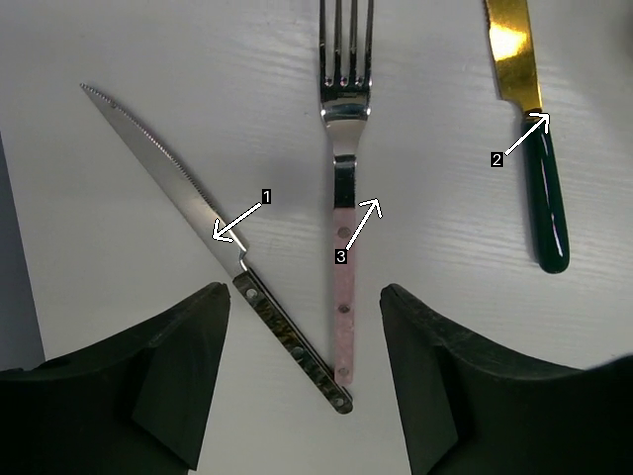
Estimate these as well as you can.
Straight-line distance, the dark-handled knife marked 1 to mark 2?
0.174 m

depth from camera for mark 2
0.176 m

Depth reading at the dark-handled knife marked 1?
0.209 m

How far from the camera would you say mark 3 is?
0.197 m

